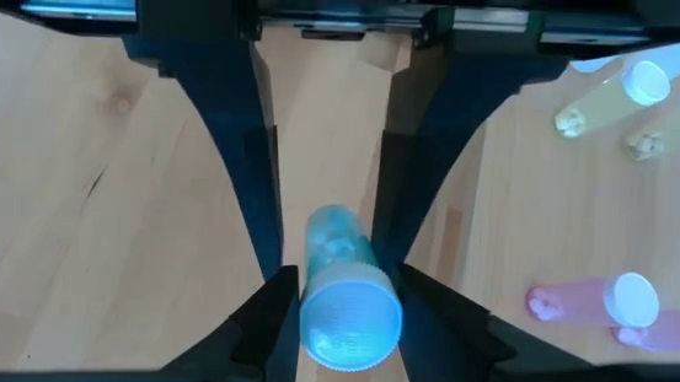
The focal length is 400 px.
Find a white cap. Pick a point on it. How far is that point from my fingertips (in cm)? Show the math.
Where the fingertips would meet: at (346, 284), depth ≈ 10.9 cm
White cap: at (631, 295), depth ≈ 19.8 cm
Forward = object depth - fingertip depth = 19.8 - 10.9 = 8.9 cm
Right of the fingertips ≈ 15.3 cm
Down from the fingertips ≈ 2.1 cm
Straight-line distance = √(forward² + right² + down²) = √(8.9² + 15.3² + 2.1²) = 17.8 cm
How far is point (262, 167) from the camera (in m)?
0.107
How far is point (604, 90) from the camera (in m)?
0.257
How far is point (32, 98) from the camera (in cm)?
36.0
